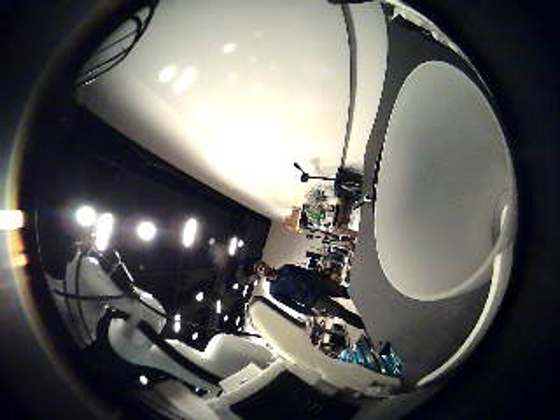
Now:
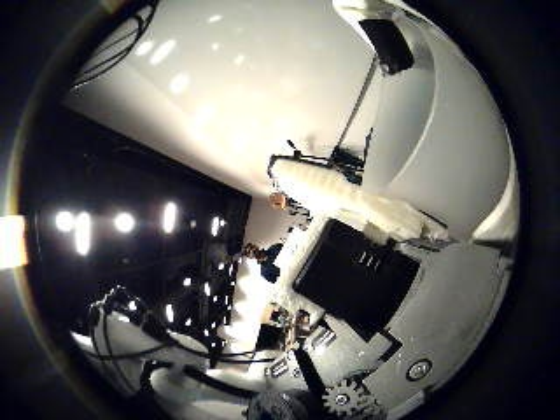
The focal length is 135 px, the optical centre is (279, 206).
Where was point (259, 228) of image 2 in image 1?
[277, 252]
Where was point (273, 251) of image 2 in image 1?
[284, 270]
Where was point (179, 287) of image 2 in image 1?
[191, 300]
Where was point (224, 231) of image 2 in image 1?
[242, 252]
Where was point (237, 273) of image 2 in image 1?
[251, 296]
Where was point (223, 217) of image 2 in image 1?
[241, 239]
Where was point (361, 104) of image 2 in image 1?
[352, 122]
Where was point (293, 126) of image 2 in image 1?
[297, 150]
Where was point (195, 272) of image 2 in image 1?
[209, 288]
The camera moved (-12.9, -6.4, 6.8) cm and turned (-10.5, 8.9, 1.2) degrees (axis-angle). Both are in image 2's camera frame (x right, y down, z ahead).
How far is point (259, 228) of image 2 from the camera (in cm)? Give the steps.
Match in image 1: (277, 252)
Lens distortion: small
Corrected for the turn = (277, 252) rotated by (10.5, -8.9, -1.2) degrees = (257, 226)
Disparity in x = 257 − 259 = -2 px, too small to triangulate
Estimated depth ≈ 654.7 cm
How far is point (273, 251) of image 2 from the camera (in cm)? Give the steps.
Match in image 1: (284, 270)
Lens distortion: small
Corrected for the turn = (284, 270) rotated by (10.5, -8.9, -1.2) degrees = (264, 242)
Disparity in x = 264 − 273 = -9 px, too small to triangulate
Estimated depth ≈ 178.4 cm
